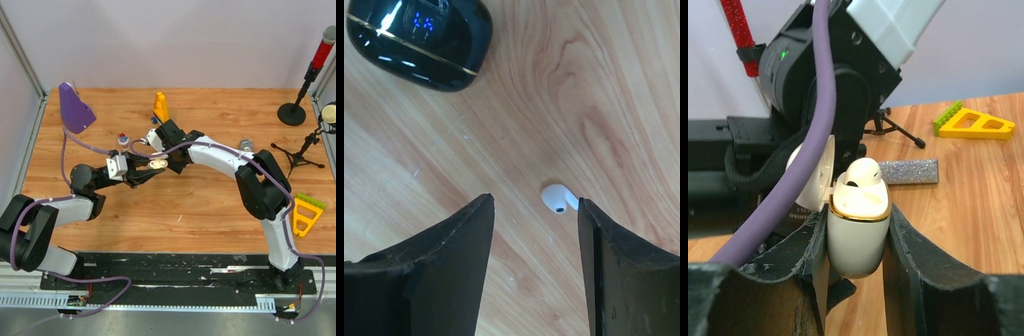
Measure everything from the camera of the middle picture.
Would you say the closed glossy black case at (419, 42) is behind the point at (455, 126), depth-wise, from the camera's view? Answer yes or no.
no

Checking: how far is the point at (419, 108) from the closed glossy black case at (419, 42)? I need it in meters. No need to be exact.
0.04 meters

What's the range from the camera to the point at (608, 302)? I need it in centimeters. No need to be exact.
7 centimeters

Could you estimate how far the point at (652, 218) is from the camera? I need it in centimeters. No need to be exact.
22 centimeters

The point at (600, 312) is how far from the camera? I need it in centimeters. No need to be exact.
9 centimeters

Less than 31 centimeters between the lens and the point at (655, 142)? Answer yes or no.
yes

